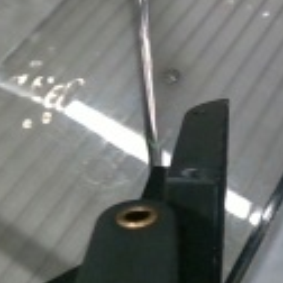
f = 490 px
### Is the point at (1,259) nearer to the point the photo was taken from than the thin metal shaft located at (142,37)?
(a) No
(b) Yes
b

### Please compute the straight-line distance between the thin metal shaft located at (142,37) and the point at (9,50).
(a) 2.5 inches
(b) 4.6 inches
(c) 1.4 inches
a

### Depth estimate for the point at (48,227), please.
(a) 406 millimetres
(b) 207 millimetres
b

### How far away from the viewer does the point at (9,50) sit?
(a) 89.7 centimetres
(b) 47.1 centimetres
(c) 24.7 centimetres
c

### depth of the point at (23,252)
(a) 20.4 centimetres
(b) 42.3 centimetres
a

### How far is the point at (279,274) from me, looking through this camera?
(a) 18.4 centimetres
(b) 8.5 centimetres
a

